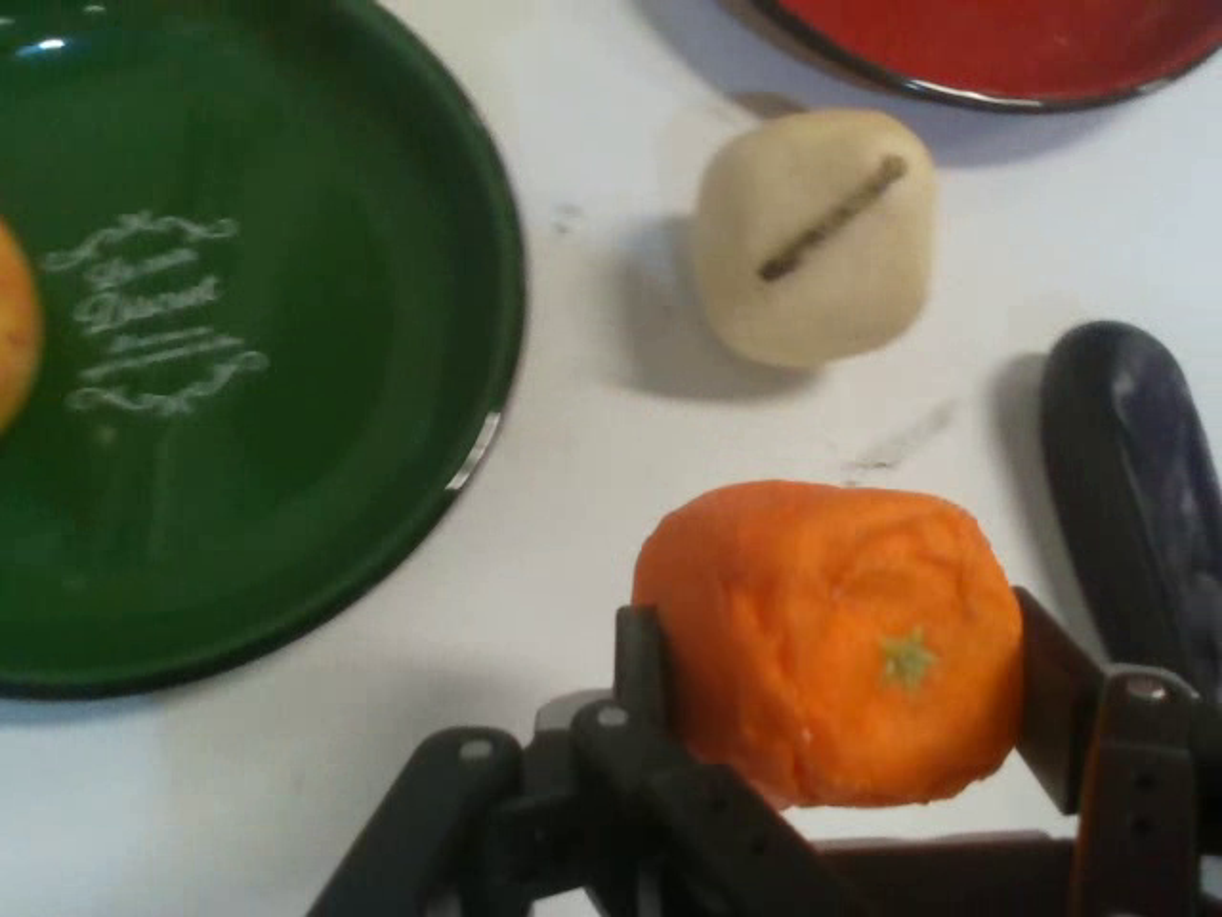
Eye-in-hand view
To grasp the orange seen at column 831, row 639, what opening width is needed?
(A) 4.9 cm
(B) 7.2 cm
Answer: (A)
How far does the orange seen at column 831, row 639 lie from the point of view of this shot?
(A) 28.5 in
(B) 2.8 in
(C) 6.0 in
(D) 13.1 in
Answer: (C)
